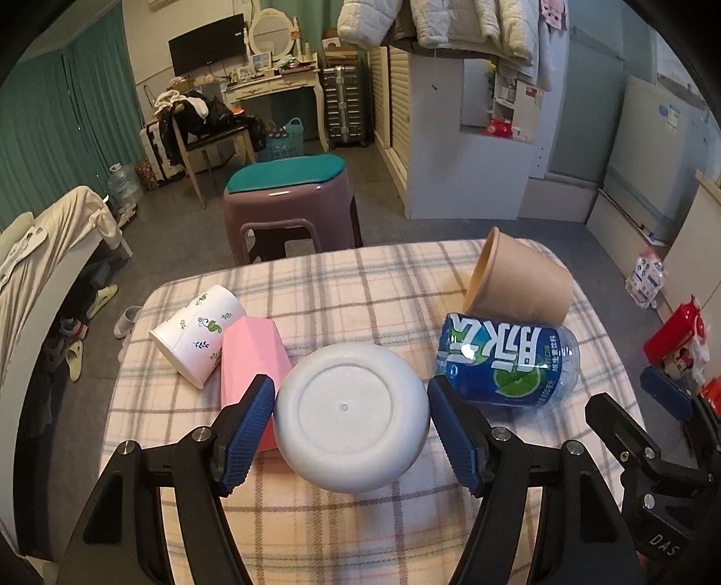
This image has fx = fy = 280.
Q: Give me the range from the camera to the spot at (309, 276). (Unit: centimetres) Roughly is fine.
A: Depth: 31 cm.
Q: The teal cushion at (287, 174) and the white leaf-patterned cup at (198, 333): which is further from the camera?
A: Farther: the teal cushion
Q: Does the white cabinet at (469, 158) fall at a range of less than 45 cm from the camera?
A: No.
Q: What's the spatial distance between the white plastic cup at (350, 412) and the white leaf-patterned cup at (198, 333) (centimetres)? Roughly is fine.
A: Looks like 17 cm.
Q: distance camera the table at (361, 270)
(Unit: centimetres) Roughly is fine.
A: I'd estimate 31 cm.
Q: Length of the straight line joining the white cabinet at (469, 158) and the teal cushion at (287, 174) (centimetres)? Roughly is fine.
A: Looks like 81 cm.
